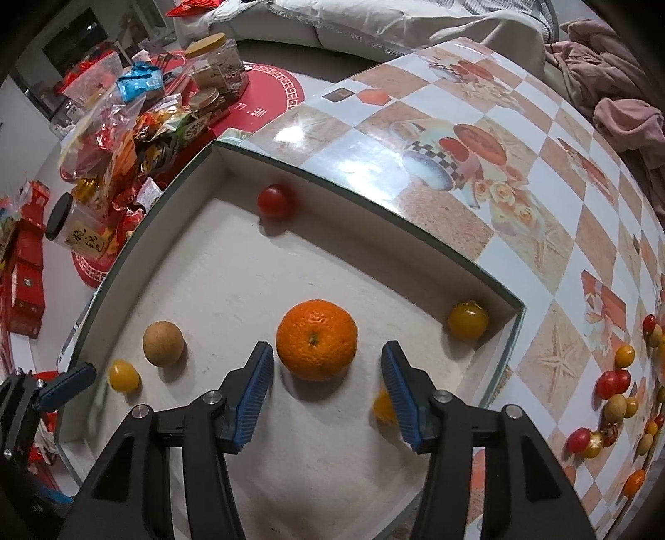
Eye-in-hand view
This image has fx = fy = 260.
Of the two, pixel 270,334 and pixel 493,360, which one is farther back? -> Pixel 270,334.
Please report the distance between the lens and pixel 179,196. -> Roughly 0.141 meters.
the depth at pixel 370,462? -> Roughly 0.110 meters.
